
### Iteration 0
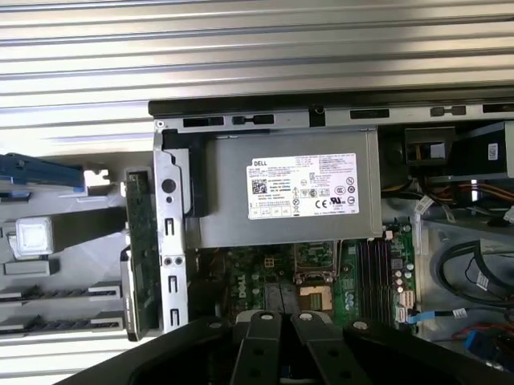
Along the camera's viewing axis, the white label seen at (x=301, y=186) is 223 millimeters out.
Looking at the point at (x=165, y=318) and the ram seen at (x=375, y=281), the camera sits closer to the point at (x=165, y=318).

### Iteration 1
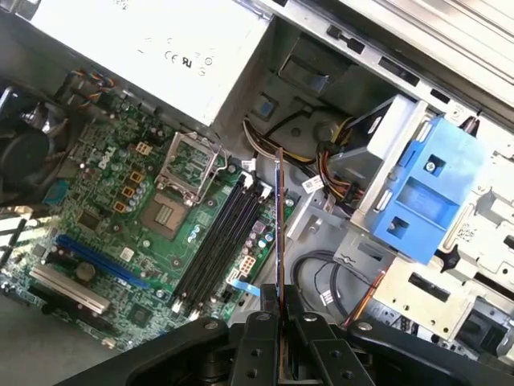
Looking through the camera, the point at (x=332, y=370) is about 80 millimeters away.

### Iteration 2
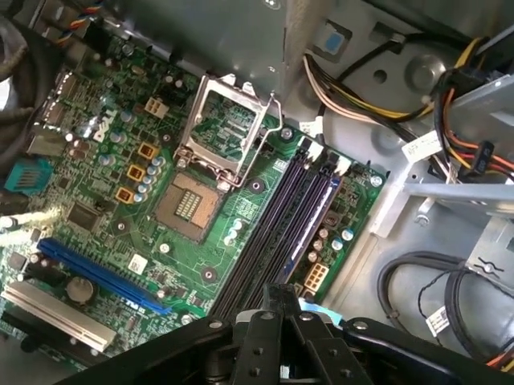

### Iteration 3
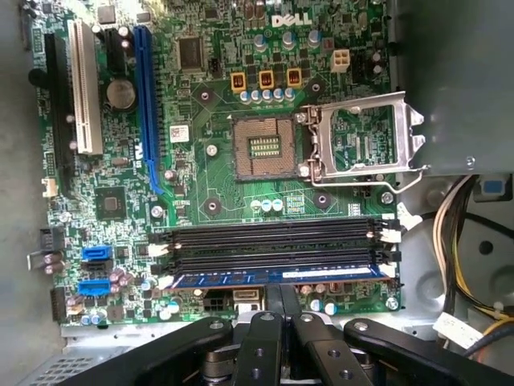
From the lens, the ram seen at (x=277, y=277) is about 200 millimeters away.
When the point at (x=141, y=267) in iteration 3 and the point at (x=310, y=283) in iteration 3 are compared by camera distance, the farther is the point at (x=141, y=267) in iteration 3.
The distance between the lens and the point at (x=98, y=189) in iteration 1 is 342 millimeters.
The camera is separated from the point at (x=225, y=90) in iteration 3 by 215 millimeters.
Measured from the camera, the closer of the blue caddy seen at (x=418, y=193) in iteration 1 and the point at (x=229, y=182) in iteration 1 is the blue caddy seen at (x=418, y=193) in iteration 1.
